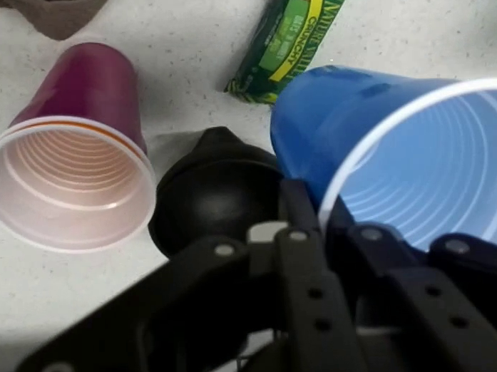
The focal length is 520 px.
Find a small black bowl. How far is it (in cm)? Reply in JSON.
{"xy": [219, 192], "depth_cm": 41.6}
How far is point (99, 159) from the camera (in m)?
0.314
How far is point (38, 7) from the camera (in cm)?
29.9
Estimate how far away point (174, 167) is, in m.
0.370
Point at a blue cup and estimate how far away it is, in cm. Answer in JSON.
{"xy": [346, 115], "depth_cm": 16.0}
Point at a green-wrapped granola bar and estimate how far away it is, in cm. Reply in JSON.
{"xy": [292, 29], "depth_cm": 33.6}
